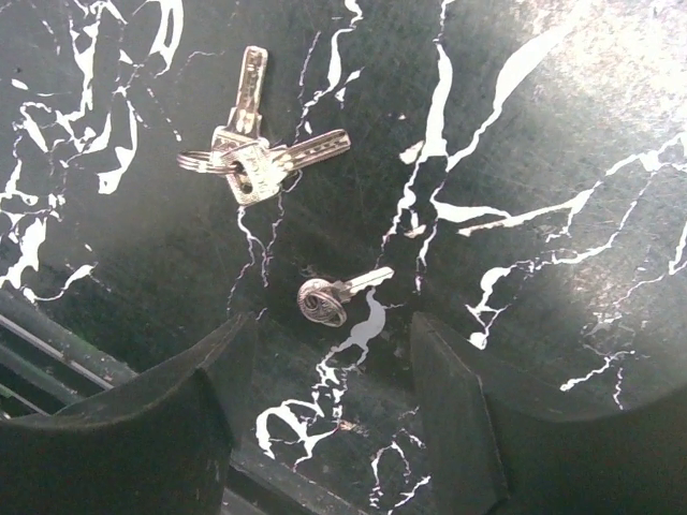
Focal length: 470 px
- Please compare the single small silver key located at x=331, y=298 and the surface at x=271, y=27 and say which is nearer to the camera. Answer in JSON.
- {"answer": "surface at x=271, y=27"}
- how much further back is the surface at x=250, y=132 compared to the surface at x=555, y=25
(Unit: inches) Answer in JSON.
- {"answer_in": 1.1}
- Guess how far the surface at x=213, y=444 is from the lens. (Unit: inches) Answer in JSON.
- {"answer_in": 3.5}
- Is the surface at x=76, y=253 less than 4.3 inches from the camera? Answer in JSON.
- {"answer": false}
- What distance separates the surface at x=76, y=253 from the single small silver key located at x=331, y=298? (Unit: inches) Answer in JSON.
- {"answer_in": 4.1}
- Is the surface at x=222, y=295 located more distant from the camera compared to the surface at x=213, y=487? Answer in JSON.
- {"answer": true}
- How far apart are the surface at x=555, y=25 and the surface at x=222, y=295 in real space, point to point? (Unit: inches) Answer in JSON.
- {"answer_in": 5.2}
